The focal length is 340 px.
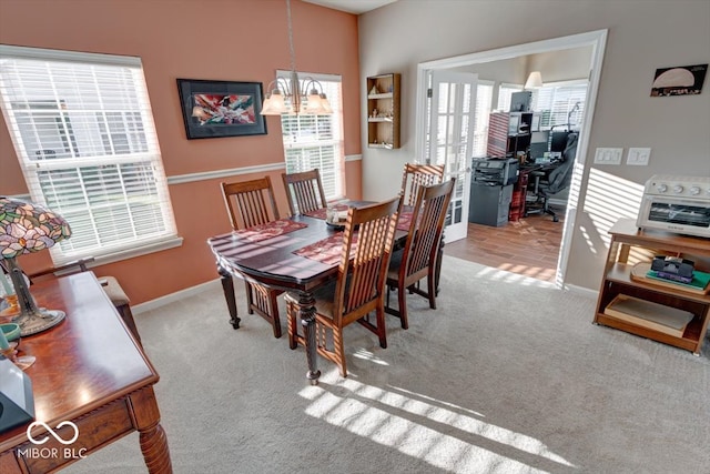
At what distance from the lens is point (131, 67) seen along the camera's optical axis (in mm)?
2559

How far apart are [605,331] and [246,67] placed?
3688 mm

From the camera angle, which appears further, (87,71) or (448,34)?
(448,34)

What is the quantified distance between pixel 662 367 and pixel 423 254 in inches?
62.5

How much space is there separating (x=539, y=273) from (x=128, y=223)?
379cm

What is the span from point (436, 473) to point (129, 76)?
3271mm

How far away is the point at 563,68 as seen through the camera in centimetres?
564

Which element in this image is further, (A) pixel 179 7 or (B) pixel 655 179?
(A) pixel 179 7

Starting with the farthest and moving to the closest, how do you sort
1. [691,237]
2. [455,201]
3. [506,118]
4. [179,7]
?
[506,118] > [455,201] > [179,7] > [691,237]

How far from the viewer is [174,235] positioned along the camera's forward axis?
119 inches

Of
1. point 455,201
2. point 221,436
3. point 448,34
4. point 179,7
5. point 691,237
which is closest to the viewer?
point 221,436

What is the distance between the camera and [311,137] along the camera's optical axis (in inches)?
154

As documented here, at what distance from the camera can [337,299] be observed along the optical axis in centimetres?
188

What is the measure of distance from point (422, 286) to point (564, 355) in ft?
4.19

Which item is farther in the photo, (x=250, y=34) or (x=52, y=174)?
(x=250, y=34)

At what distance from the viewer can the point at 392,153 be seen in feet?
13.6

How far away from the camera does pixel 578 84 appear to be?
5621 millimetres

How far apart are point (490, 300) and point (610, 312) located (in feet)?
2.69

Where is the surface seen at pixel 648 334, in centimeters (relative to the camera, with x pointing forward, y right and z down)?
(230, 199, 66)

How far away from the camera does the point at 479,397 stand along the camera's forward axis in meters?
1.89

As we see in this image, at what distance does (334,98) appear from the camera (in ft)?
13.2

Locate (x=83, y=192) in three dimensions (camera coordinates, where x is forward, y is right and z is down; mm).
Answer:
(2525, -2023, -331)

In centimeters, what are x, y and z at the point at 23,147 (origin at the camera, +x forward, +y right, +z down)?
(226, -221, -60)
